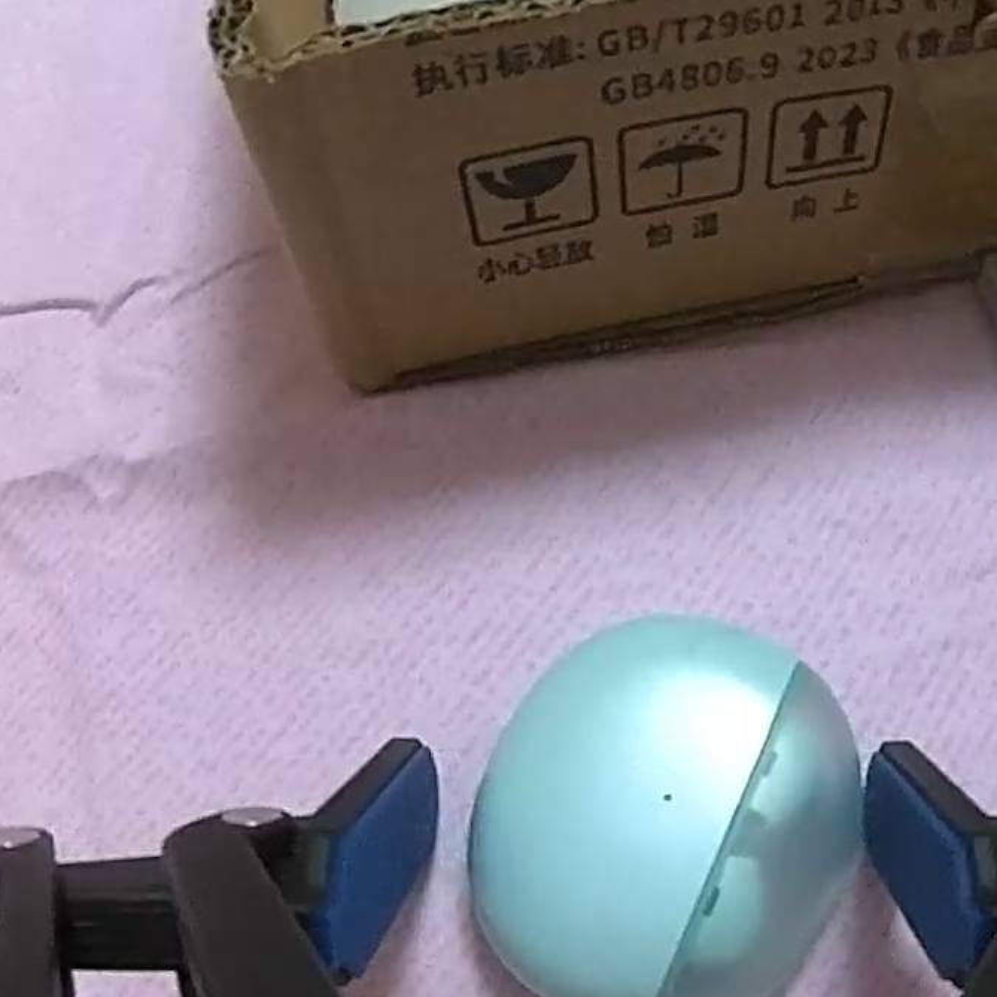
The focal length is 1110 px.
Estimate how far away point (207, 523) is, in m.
0.182
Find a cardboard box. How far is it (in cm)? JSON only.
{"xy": [702, 148], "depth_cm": 16.3}
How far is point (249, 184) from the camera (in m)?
0.222
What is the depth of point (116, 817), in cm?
15.6
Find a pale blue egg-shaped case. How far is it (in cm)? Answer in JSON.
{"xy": [668, 806], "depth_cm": 12.9}
